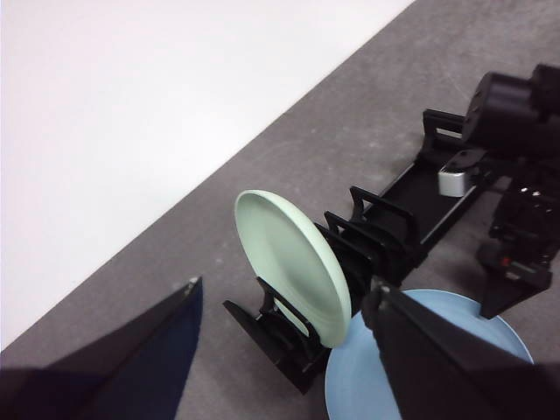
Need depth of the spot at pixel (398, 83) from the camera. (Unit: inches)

31.1 inches

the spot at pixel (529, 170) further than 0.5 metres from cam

no

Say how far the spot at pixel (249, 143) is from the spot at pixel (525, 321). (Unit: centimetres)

61.4 centimetres

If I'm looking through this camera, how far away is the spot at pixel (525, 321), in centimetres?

41.3 centimetres

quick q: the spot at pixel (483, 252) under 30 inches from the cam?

yes

